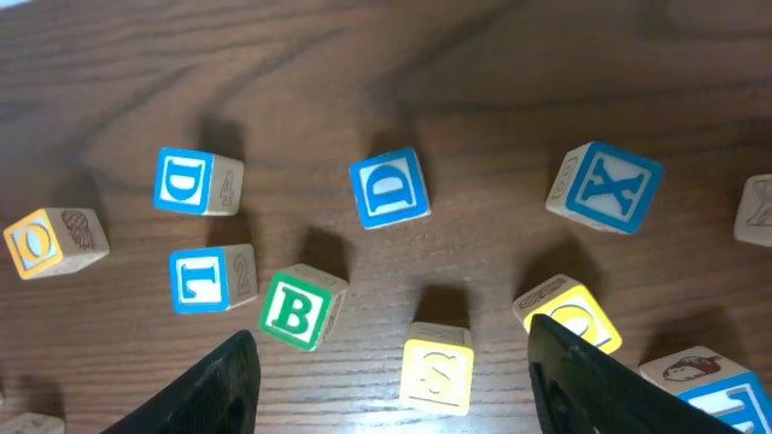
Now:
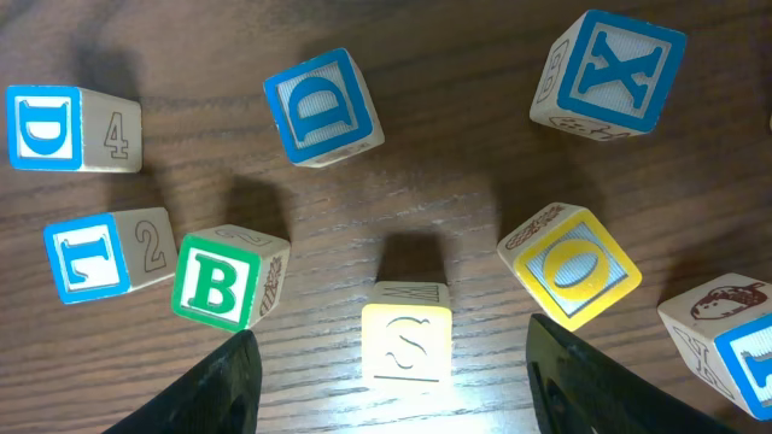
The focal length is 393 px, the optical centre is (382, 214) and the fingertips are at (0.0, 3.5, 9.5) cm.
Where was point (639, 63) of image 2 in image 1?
[627, 183]
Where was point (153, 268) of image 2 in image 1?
[242, 292]
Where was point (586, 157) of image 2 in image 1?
[588, 241]
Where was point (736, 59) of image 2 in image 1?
[708, 179]
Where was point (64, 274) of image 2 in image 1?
[180, 290]
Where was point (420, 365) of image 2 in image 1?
[445, 392]
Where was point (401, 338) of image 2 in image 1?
[433, 369]
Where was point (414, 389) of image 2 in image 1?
[439, 412]
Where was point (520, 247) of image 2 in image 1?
[530, 308]
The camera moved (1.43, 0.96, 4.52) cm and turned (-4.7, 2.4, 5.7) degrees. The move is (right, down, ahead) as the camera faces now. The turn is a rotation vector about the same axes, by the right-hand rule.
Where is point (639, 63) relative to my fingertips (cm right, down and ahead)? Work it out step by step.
Match in image 1: (627, 183)
Lens distortion: small
With the camera's turn undone = (627, 183) rotated by (4.7, -2.4, -5.7) degrees = (602, 128)
Parallax in y = 128 - 63 = 65 px
Pixels from centre = 128 - 214 = -86 px
Depth = (focal length × move down - pixels from centre × move ahead) / parallax = (393 × 0.96 - (-86) × 4.52) / 65 = (377.28 - (-388.72)) / 65 = 766 / 65 = 11.8 cm
Right of the camera = (x - centre x) × depth / focal length = (639 - 382) × 11.8 / 393 = 7.7 cm
Down from the camera = (y - centre y) × depth / focal length = (63 - 214) × 11.8 / 393 = -4.5 cm
Offset = (right, down, depth) - fingertips = (7.7, -4.5, 11.8) - (0.0, 3.5, 9.5) = (7.7, -8.0, 2.3) cm
Between the fingers? no
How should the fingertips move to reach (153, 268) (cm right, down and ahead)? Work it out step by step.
Match in image 1: (242, 292)
Lens distortion: small
With the camera's turn undone = (242, 292) rotated by (4.7, -2.4, -5.7) degrees = (232, 274)
Parallax in x = 232 - 153 = 79 px
Pixels from centre = 232 - 382 = -150 px
Depth = (focal length × move right - pixels from centre × move ahead) / parallax = (393 × 1.43 - (-150) × 4.52) / 79 = (561.99 - (-678)) / 79 = 1239.99 / 79 = 15.7 cm
Right of the camera = (x - centre x) × depth / focal length = (153 - 382) × 15.7 / 393 = -9.1 cm
Down from the camera = (y - centre y) × depth / focal length = (268 - 214) × 15.7 / 393 = 2.2 cm
Offset = (right, down, depth) - fingertips = (-9.1, 2.2, 15.7) - (0.0, 3.5, 9.5) = (-9.1, -1.3, 6.2) cm
Between the fingers? no
